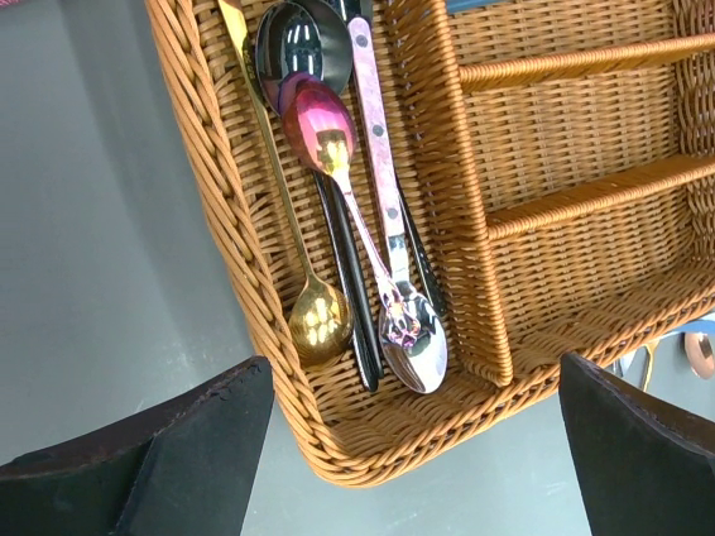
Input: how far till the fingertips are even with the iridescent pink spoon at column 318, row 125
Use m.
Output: Something like 0.143m.
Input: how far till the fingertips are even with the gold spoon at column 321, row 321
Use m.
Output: Something like 0.086m.
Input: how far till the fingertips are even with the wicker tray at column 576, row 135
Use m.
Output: Something like 0.247m.
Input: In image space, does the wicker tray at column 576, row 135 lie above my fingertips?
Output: Yes.
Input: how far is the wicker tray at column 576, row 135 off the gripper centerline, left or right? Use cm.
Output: 11.8cm to the right or so.
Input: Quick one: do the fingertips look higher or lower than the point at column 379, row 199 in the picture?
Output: The fingertips are lower in the picture.
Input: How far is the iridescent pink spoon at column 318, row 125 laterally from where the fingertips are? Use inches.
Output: My estimate is 1.9in to the left.
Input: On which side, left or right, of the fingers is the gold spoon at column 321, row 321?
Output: left
